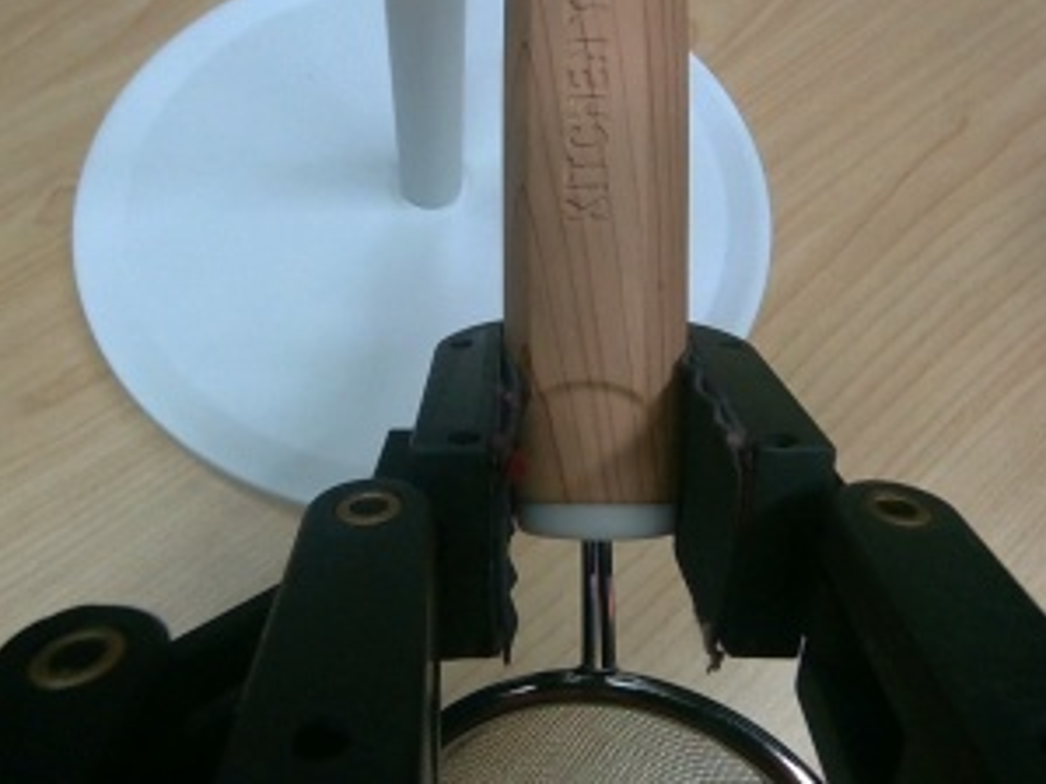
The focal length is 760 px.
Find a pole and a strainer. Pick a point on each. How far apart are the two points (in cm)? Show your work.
Pole: pixel (421, 64), depth ~ 18.7 cm
Strainer: pixel (599, 740), depth ~ 9.0 cm
Offset across the image ~ 12.3 cm
Depth offset = 18.7 - 9.0 = 9.7 cm
Distance = sqrt(offset across the image**2 + depth offset**2) = sqrt(12.3**2 + 9.7**2) = 15.7 cm
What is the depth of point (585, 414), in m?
0.095
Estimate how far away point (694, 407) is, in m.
0.092
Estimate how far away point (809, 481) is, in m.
0.076
